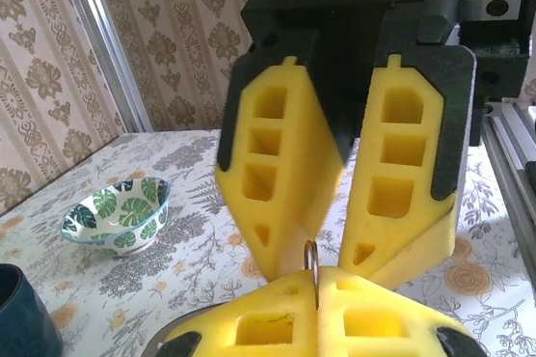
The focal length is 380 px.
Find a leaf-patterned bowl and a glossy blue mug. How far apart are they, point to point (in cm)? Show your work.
Leaf-patterned bowl: at (119, 221), depth: about 47.5 cm
Glossy blue mug: at (31, 342), depth: about 29.3 cm
Offset in the image plane: about 6.5 cm
Depth offset = 47.5 - 29.3 = 18.2 cm
Straight-line distance = sqrt(offset in the image plane^2 + depth offset^2) = sqrt(6.5^2 + 18.2^2) = 19.3 cm
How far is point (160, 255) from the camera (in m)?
0.430
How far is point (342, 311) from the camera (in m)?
0.070
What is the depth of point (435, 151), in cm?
9.2
